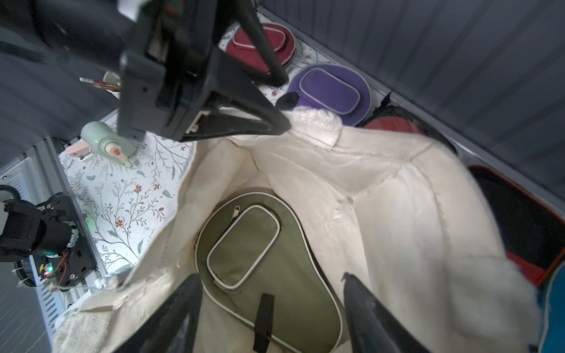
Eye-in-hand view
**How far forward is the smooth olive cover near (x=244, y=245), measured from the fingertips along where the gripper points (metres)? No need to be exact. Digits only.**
0.20

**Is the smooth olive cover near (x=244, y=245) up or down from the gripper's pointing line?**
down

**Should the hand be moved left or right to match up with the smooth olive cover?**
left

